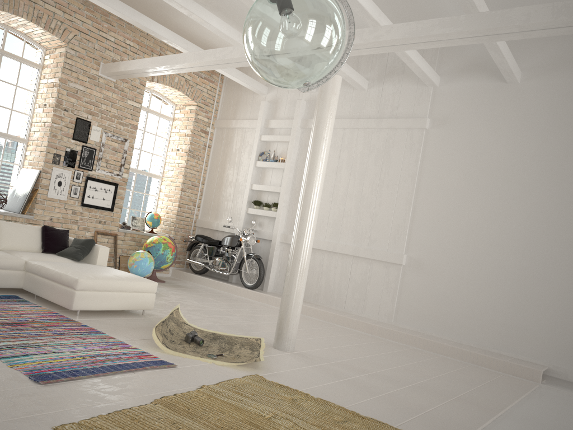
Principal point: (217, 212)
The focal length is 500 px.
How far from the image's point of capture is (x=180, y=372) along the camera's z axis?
400 centimetres

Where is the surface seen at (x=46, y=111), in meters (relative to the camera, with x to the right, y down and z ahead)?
(-2.88, -1.69, 8.36)

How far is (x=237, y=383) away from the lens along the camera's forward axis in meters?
3.96

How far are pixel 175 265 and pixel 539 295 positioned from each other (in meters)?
6.58

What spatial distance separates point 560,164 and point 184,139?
671cm

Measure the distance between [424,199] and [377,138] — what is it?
4.45 ft

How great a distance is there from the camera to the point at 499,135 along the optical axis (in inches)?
292

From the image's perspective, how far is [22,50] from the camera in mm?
8395

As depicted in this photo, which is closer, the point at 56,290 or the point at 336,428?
the point at 336,428

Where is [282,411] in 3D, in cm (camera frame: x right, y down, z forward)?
(46, 139, 349)

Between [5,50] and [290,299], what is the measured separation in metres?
6.22

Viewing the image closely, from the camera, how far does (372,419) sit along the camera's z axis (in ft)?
12.1

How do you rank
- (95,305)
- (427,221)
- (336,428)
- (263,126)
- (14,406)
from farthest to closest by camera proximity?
(263,126)
(427,221)
(95,305)
(336,428)
(14,406)

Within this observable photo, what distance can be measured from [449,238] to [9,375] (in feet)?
21.8

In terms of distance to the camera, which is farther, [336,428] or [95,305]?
[95,305]

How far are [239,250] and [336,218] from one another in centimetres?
194

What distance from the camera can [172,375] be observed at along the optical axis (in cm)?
387

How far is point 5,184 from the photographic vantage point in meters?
8.45

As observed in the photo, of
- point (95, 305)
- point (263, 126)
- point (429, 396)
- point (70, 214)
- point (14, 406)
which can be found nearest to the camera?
point (14, 406)

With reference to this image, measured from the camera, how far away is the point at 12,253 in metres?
6.20

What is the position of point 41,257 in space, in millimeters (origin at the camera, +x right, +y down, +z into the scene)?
(-2184, 556, 6188)

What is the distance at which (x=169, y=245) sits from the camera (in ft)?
30.8

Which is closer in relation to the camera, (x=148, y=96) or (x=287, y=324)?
(x=287, y=324)
